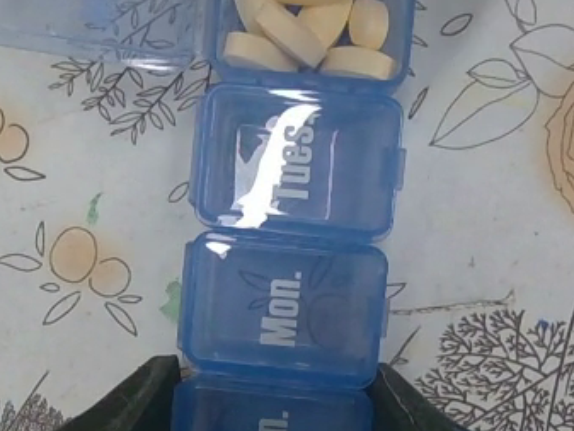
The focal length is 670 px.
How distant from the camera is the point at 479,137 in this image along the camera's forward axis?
15.2 centimetres

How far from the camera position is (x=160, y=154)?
0.15 meters

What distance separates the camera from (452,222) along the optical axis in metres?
0.15

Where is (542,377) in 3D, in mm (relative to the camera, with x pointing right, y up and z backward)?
(58, -37, -149)

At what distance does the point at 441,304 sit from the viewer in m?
0.15

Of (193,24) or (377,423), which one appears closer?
(377,423)

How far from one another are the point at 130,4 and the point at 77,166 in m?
0.04

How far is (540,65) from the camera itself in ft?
0.50

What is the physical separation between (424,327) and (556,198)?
1.61 inches

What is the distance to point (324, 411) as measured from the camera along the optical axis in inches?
5.01

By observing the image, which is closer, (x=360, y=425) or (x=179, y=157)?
(x=360, y=425)

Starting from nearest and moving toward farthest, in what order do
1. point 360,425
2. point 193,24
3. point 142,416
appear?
1. point 142,416
2. point 360,425
3. point 193,24

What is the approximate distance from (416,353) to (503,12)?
0.254 ft

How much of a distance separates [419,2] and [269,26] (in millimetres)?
39

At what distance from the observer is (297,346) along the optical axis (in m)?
0.13

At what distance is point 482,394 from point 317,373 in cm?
4.5

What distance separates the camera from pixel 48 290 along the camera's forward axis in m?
0.15

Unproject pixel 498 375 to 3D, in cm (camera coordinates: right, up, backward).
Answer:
(4.8, -3.6, -14.9)

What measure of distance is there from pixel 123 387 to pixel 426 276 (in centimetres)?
7.1

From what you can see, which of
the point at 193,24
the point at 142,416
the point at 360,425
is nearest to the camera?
the point at 142,416

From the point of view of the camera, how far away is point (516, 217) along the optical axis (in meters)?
0.15

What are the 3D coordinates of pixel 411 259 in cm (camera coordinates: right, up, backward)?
(2.8, -1.0, -15.1)

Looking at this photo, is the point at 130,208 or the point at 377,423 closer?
the point at 377,423
